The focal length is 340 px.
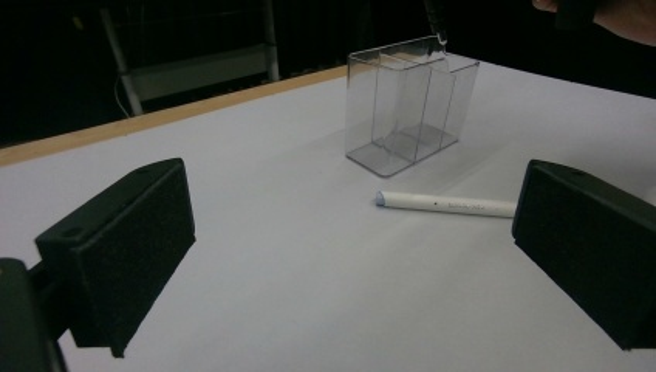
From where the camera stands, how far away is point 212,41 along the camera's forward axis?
203.5cm

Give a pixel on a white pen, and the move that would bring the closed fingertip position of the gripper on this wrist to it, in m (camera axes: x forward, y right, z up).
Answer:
(446, 205), offset (0.161, 0.086, -0.013)

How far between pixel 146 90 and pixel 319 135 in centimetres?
156.0

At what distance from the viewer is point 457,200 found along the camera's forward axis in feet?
0.89

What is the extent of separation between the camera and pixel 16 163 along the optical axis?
0.35m

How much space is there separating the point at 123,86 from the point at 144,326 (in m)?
1.71

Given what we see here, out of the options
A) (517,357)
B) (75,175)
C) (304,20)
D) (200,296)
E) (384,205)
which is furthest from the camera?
(304,20)

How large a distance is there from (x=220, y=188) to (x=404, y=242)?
172mm

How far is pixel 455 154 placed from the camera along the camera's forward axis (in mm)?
355

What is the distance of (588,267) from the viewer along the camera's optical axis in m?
0.07

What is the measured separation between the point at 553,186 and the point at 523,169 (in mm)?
290

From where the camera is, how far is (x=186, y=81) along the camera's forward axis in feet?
5.64

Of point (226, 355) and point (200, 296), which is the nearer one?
point (226, 355)

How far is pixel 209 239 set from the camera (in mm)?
255

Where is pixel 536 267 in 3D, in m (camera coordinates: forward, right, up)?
(0.229, 0.142, -0.055)

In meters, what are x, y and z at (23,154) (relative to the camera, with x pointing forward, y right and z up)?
(0.397, -0.362, 0.038)

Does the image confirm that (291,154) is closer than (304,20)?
Yes

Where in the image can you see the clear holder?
[410, 109]

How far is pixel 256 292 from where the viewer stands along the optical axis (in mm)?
215
